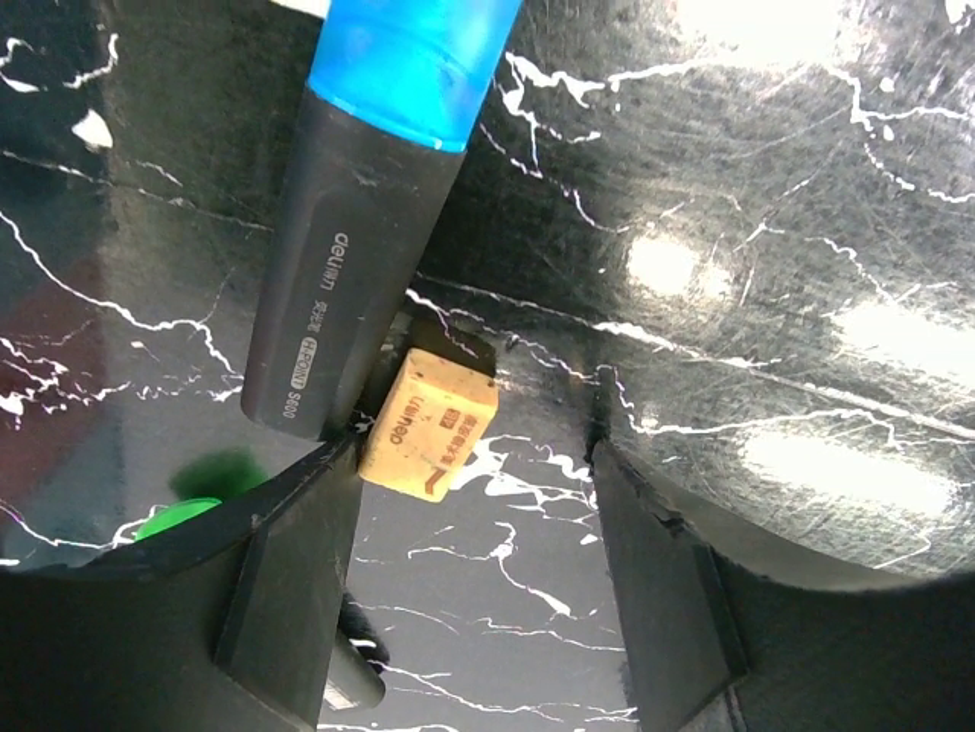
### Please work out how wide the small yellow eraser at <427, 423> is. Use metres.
approximately 0.022 m

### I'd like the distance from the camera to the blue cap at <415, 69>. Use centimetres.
approximately 8.8 cm

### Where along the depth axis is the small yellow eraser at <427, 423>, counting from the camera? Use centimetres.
approximately 13.0 cm

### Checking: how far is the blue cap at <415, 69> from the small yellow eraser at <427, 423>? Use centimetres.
approximately 7.0 cm

